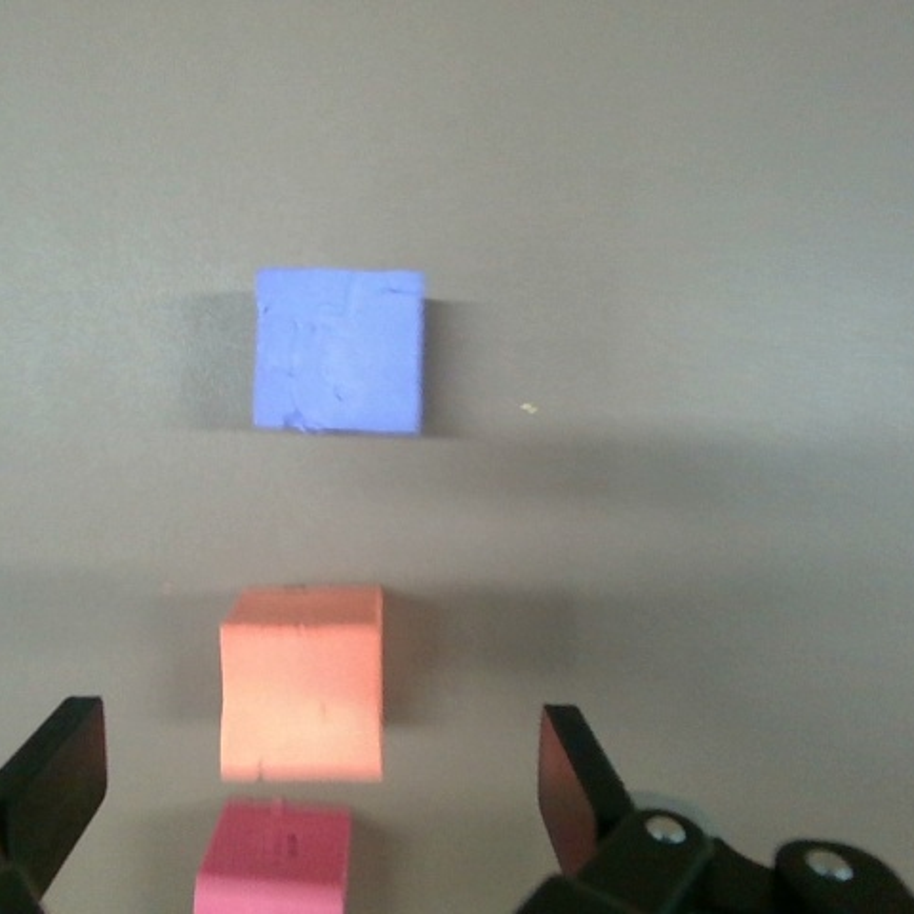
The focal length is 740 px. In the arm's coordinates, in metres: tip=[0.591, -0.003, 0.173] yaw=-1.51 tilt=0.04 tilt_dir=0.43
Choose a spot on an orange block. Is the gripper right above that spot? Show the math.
Orange block: at (298, 646)
Where the gripper would land: (352, 580)
Gap right in the image ≈ -0.019 m
Gap up in the image ≈ -0.014 m
Image right, in the arm's axes = (cos(yaw), sin(yaw)) = (cos(-1.51), sin(-1.51)) = (0.061, -0.998)
Image up, in the arm's axes = (-sin(yaw), cos(yaw)) = (0.998, 0.061)
Move = gap right · image right + gap up · image up = -0.019 · (0.061, -0.998) + (-0.014) · (0.998, 0.061) = (-0.015, 0.018) m
Goal = tip + move = (0.591, -0.003) + (-0.015, 0.018) = (0.576, 0.015) m
Length of the move = √((-0.015)² + 0.018²) = 0.023 m
Lined up (within 0.02 m)? 0.023 ≥ 0.02, so no
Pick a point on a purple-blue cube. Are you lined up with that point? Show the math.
Purple-blue cube: at (339, 332)
Where the gripper would land: (352, 580)
Gap right in the image ≈ 0.000 m
Gap up in the image ≈ 0.105 m
Image right, in the arm's axes = (cos(yaw), sin(yaw)) = (cos(-1.51), sin(-1.51)) = (0.061, -0.998)
Image up, in the arm's axes = (-sin(yaw), cos(yaw)) = (0.998, 0.061)
Move = gap right · image right + gap up · image up = 0.000 · (0.061, -0.998) + 0.105 · (0.998, 0.061) = (0.105, 0.006) m
Goal = tip + move = (0.591, -0.003) + (0.105, 0.006) = (0.696, 0.003) m
Length of the move = √(0.105² + 0.006²) = 0.105 m
Lined up (within 0.02 m)? 0.105 ≥ 0.02, so no
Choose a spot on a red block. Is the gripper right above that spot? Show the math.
Red block: at (277, 857)
Where the gripper would land: (352, 580)
Gap right in the image ≈ -0.034 m
Gap up in the image ≈ -0.112 m
Image right, in the arm's axes = (cos(yaw), sin(yaw)) = (cos(-1.51), sin(-1.51)) = (0.061, -0.998)
Image up, in the arm's axes = (-sin(yaw), cos(yaw)) = (0.998, 0.061)
Move = gap right · image right + gap up · image up = -0.034 · (0.061, -0.998) + (-0.112) · (0.998, 0.061) = (-0.114, 0.027) m
Goal = tip + move = (0.591, -0.003) + (-0.114, 0.027) = (0.477, 0.024) m
Length of the move = √((-0.114)² + 0.027²) = 0.117 m
Lined up (within 0.02 m)? 0.117 ≥ 0.02, so no
